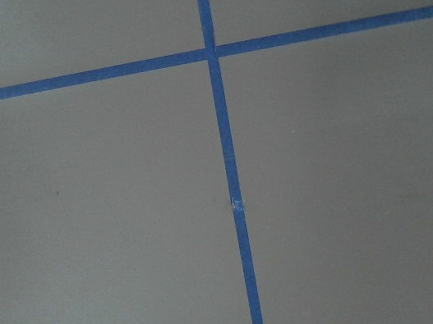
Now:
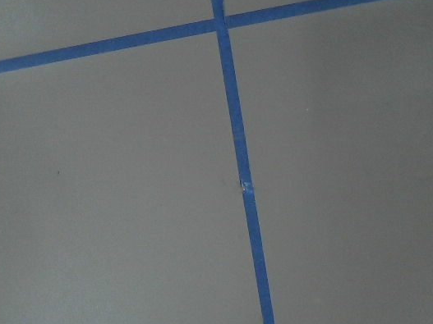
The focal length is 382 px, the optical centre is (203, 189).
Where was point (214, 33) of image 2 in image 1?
[205, 61]
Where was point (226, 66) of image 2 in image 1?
[216, 91]
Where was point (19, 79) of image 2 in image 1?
[22, 104]
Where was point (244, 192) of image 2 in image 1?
[234, 210]
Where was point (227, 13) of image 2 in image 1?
[217, 43]
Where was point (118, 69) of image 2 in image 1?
[115, 95]
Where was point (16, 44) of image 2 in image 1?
[20, 72]
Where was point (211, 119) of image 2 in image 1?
[203, 141]
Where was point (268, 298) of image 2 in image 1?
[258, 312]
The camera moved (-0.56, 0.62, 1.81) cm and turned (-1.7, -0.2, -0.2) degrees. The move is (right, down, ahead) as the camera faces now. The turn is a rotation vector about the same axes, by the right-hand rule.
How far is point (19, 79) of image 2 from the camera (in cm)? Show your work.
In image 1: (22, 104)
Lens distortion: small
With the camera's turn undone = (22, 104) rotated by (1.7, 0.2, 0.2) degrees = (23, 92)
Parallax in y = 92 - 79 = 13 px
Pixels from centre = 92 - 189 = -97 px
Depth = (focal length * move down - pixels from centre * move ahead) / parallax = (382 * 0.62 - (-97) * 1.81) / 13 = (236.84 - (-175.57)) / 13 = 412.41 / 13 = 31.7 cm
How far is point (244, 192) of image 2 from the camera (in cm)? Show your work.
In image 1: (234, 210)
Lens distortion: small
With the camera's turn undone = (234, 210) rotated by (1.7, 0.2, 0.2) degrees = (235, 199)
Parallax in x = 235 - 244 = -9 px, too small to triangulate
Depth by eye ≈ 33.0 cm
